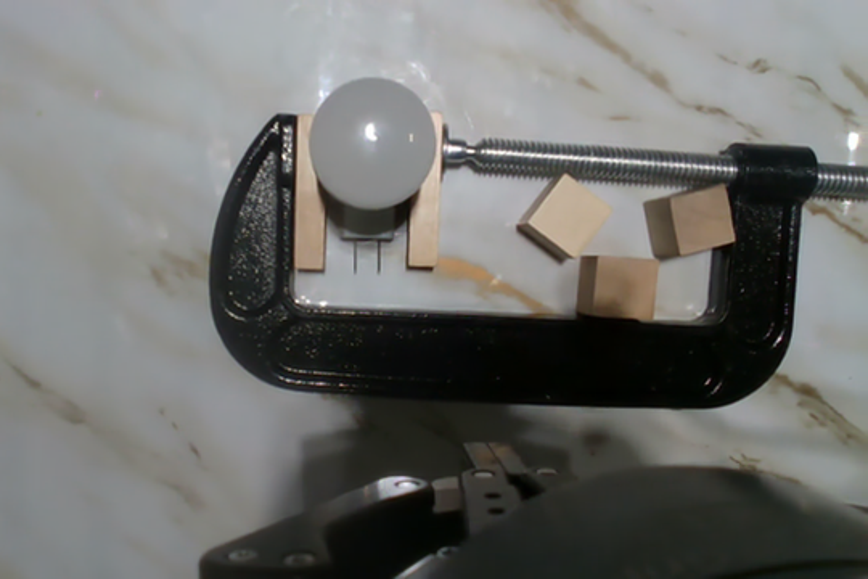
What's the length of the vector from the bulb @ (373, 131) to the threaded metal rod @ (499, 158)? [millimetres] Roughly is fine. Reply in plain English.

Straight line: 113 mm.

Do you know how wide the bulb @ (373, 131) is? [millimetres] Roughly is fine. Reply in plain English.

Approximately 48 mm.

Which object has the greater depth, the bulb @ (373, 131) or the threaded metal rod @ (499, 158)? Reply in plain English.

The threaded metal rod is the more distant one.

